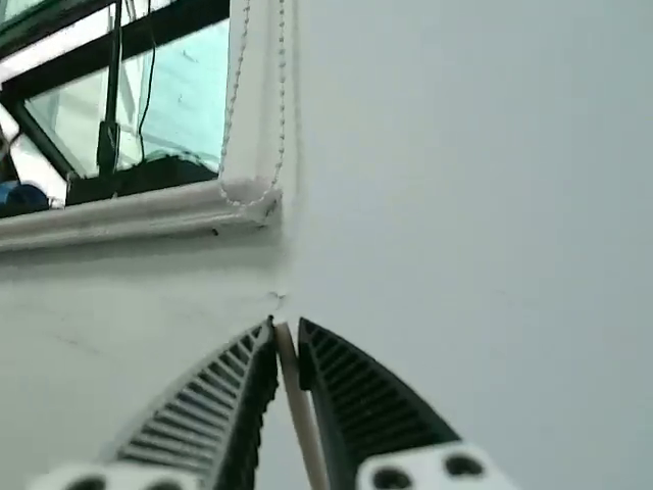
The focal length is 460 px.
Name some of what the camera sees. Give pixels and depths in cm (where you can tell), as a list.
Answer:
- plain white wall (490,184): 27.1 cm
- beaded cord (282,101)
- white-framed window (121,91)
- chopstick (298,408)

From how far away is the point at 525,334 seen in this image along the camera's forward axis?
23.7 centimetres

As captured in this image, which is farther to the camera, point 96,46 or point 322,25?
point 96,46

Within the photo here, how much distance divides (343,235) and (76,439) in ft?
0.958

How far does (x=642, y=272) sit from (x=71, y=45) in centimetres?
119.3

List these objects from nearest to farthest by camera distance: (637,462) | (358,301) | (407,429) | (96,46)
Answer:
(407,429) < (637,462) < (358,301) < (96,46)

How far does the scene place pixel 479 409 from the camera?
0.237 metres

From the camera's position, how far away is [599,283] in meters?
0.227

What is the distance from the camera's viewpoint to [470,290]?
0.257 meters

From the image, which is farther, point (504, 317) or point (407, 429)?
point (504, 317)

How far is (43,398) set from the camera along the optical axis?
425 millimetres

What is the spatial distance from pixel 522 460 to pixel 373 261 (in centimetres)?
13.3

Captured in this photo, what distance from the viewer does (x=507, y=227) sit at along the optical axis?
25.8 cm

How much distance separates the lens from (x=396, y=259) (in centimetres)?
28.5

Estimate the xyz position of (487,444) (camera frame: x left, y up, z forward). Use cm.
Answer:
(-8.1, -9.9, 23.1)

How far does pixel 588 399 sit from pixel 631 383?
20 mm

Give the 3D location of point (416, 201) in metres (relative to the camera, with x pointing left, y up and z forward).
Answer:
(-0.058, 0.028, 0.291)

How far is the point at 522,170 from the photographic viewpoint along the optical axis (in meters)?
0.264
